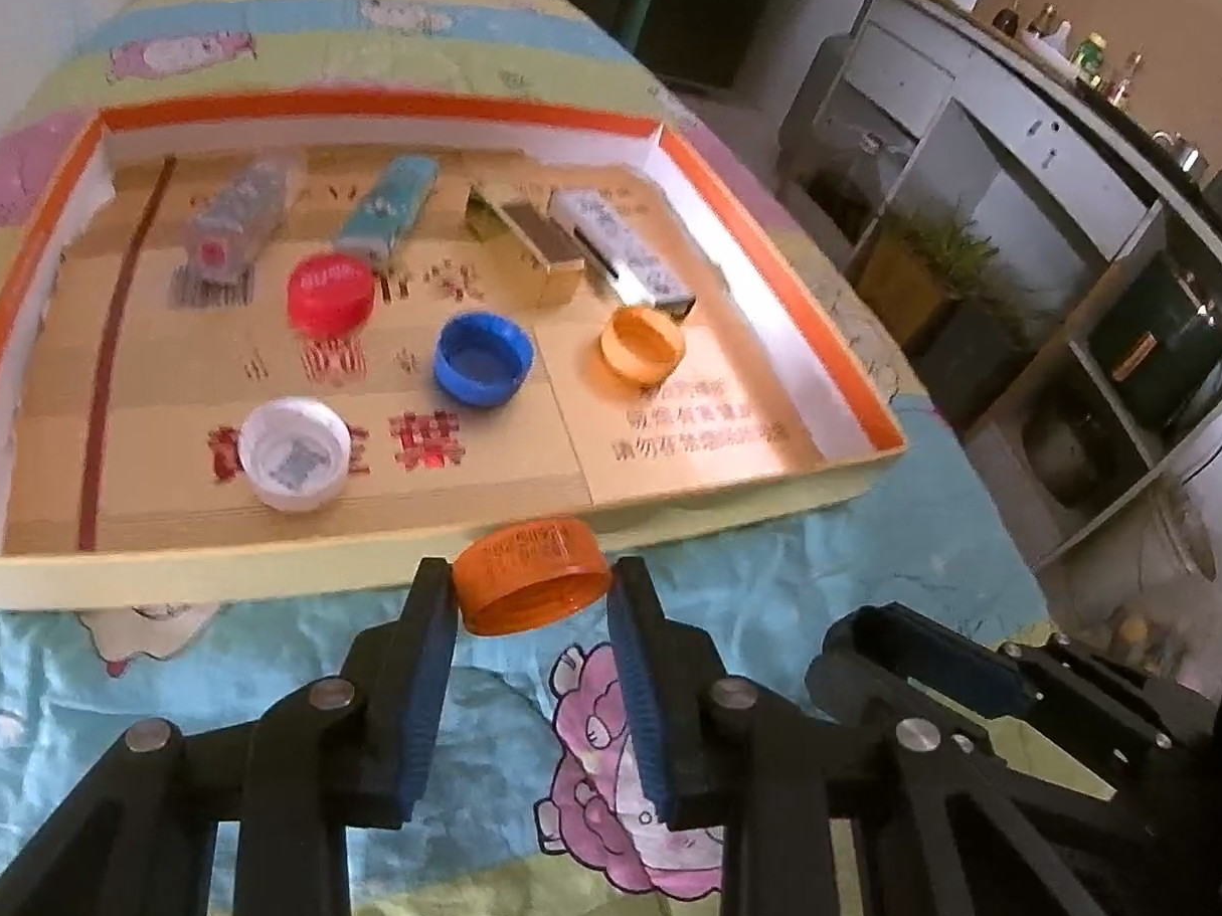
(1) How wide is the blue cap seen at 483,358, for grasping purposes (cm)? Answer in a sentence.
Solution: To grasp the blue cap seen at 483,358, the gripper must open about 3.0 cm.
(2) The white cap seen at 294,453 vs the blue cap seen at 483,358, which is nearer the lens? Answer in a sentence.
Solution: When the white cap seen at 294,453 and the blue cap seen at 483,358 are compared by distance to the camera, the closer is the white cap.
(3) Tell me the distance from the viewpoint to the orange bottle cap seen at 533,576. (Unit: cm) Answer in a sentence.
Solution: Seen from the camera, the orange bottle cap seen at 533,576 lies at a depth of 10.6 cm.
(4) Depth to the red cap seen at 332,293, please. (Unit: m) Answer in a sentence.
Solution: Looking through the camera, the red cap seen at 332,293 is about 0.187 m away.
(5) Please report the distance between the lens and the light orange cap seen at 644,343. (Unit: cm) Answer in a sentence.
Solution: The distance from the camera to the light orange cap seen at 644,343 is 22.5 cm.
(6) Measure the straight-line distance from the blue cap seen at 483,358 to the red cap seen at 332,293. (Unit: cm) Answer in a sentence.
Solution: The blue cap seen at 483,358 and the red cap seen at 332,293 sit about 5.3 cm from each other.
